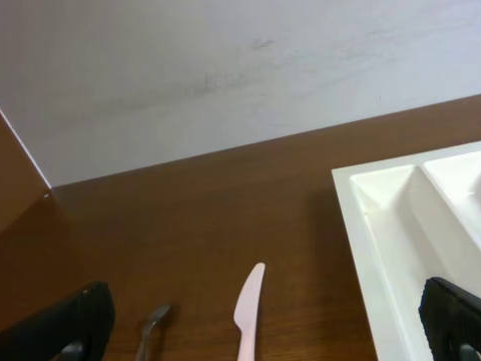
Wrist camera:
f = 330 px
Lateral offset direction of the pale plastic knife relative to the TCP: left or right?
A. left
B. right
A. left
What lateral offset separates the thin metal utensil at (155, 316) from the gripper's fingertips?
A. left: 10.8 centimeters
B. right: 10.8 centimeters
A. left: 10.8 centimeters
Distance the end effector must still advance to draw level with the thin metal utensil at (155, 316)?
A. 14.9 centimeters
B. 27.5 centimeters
A. 14.9 centimeters
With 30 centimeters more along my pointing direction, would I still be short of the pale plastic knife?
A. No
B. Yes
A. No
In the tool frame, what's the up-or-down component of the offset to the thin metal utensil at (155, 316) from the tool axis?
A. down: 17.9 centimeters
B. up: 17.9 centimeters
A. down: 17.9 centimeters
